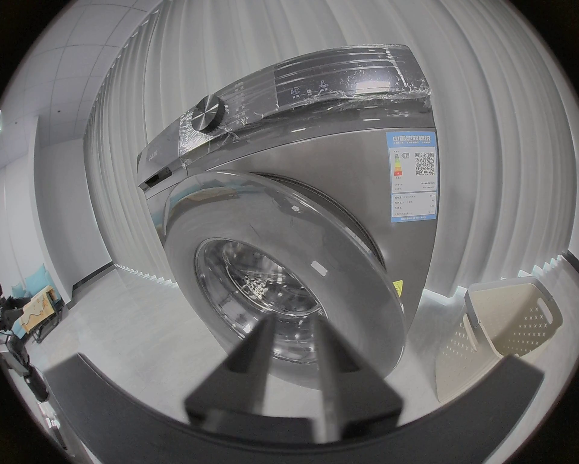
[request] Estimate depth: the spot at pixel (364, 124). In millimeters, please.
[reply] 147
[request] depth from camera for the spot at pixel (371, 95)
In millimeters, please.
[reply] 124
[request] Under 400 mm from the camera, the spot at pixel (344, 173)?
[reply] Yes.
[request] What's the camera's distance to the spot at pixel (356, 124), in millimeters?
[reply] 150
[request] What's the camera's distance to the spot at pixel (214, 127), in millimeters?
[reply] 186
